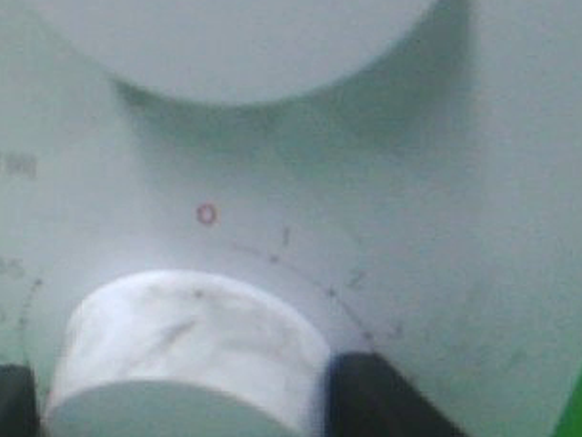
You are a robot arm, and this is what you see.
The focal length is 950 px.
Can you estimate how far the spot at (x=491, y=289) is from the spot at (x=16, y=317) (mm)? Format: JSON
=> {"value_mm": 60}
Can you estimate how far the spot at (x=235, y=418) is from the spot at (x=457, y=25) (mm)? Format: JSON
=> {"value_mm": 49}
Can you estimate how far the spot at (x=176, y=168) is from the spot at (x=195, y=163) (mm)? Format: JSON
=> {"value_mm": 2}
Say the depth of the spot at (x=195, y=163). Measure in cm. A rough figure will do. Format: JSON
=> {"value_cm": 10}
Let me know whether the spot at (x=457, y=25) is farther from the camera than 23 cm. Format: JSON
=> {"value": false}
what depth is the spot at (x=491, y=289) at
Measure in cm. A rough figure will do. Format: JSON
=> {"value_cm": 11}
